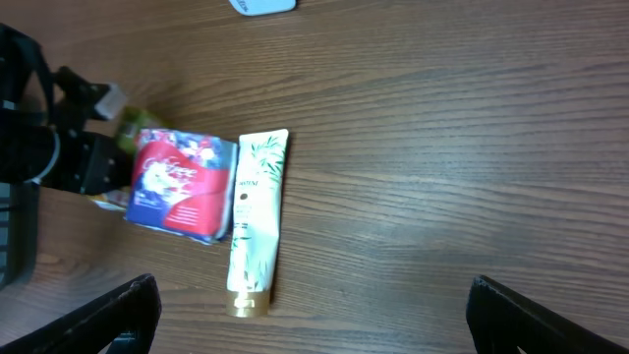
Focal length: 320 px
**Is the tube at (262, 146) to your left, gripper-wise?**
Yep

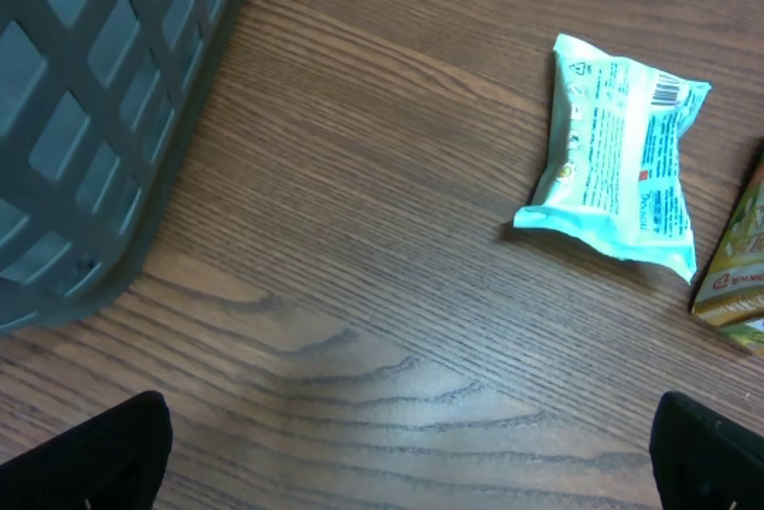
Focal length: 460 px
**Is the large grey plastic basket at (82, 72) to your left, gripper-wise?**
Yep

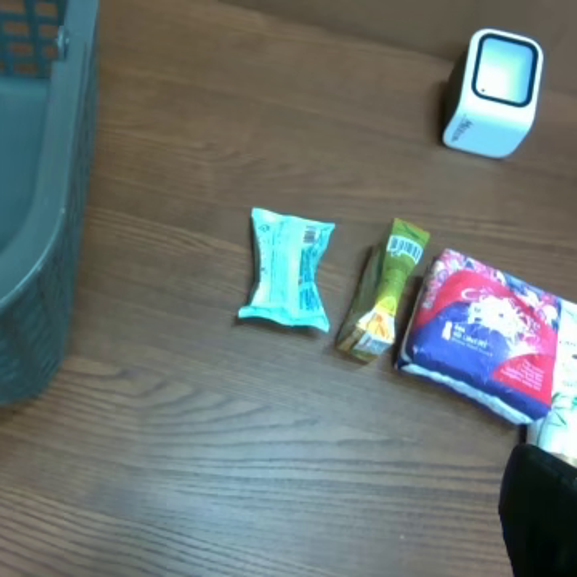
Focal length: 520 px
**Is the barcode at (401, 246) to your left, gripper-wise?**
Nope

